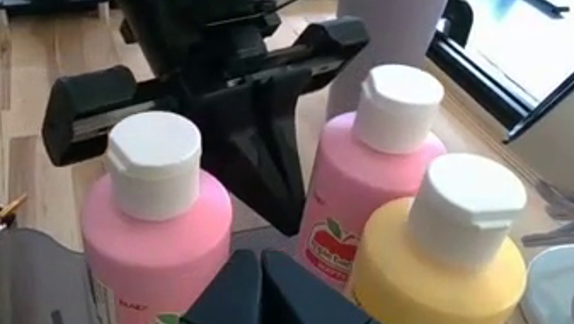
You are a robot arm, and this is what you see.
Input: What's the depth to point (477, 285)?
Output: 15.9cm
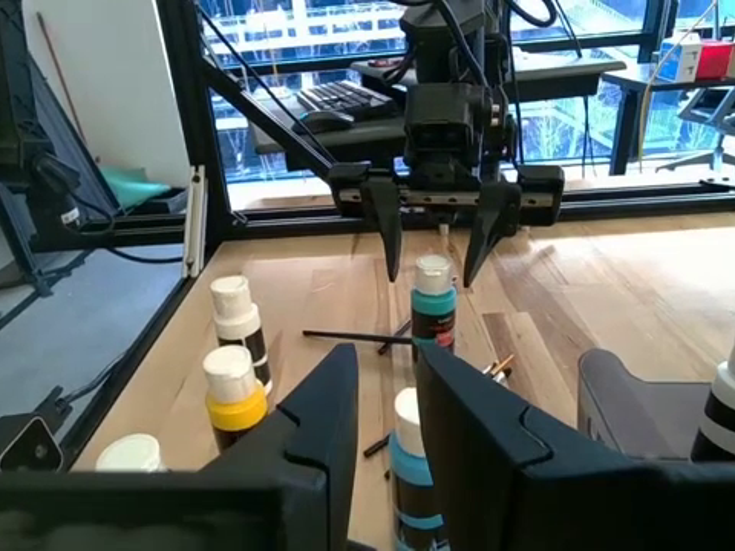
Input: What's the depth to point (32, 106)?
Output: 64.8cm
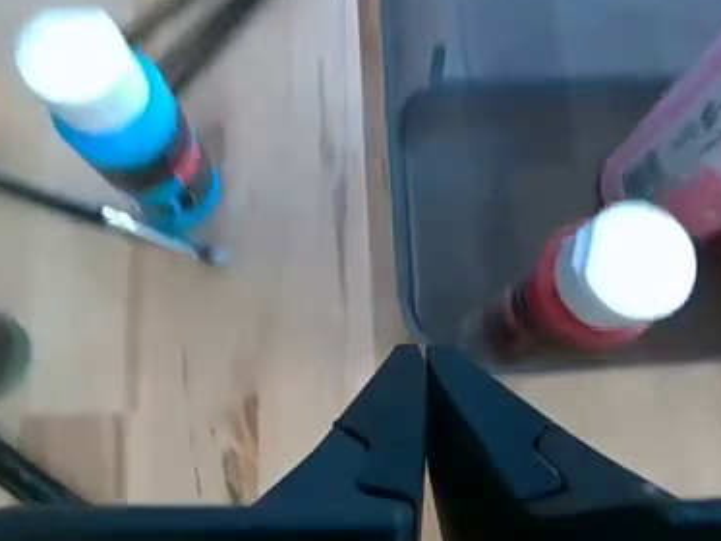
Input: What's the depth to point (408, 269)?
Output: 24.7cm
